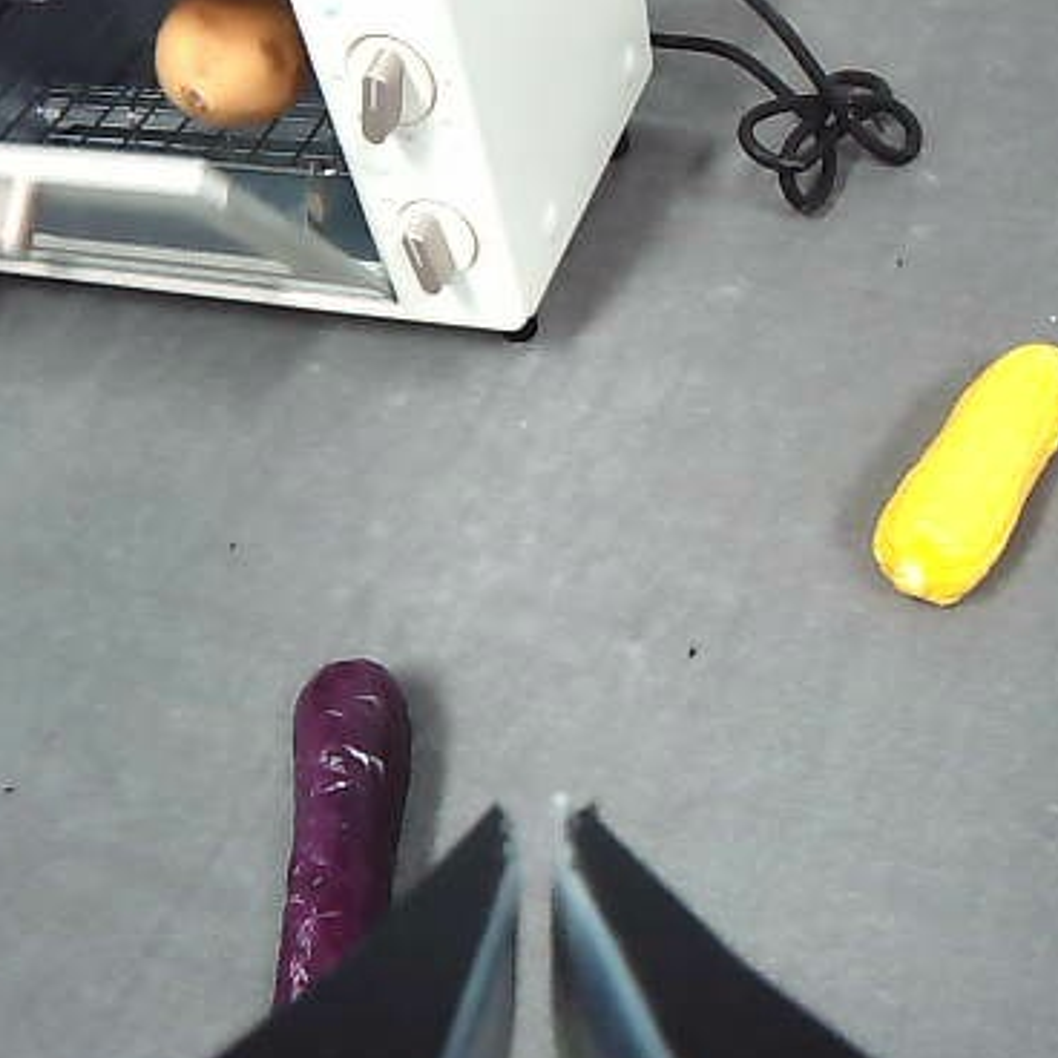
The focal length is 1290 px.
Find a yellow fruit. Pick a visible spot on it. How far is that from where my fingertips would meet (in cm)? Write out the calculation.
Where the fingertips would meet: pixel (548, 835), depth: about 13.4 cm
Yellow fruit: pixel (950, 516), depth: about 47.5 cm
Ahead = object depth - fingertip depth = 47.5 - 13.4 = 34.1 cm
Right of the fingertips: about 14.7 cm
Down from the fingertips: about -5.1 cm
Straight-line distance = sqrt(ahead^2 + right^2 + down^2) = sqrt(34.1^2 + 14.7^2 + (-5.1)^2) = 37.5 cm
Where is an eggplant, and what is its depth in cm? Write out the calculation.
Pixel: (349, 705)
Edges: (294, 830), (398, 837)
Span in pixels = sqrt((398 - 294)^2 + (837 - 830)^2) = 104 px
Physical span: about 3.6 cm
Distance = focal length * physical span / span in pixels = 1290 * 3.6 / 104 = 44.7 cm
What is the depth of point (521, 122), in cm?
54.0
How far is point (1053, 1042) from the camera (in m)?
0.399
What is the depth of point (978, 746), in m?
0.461
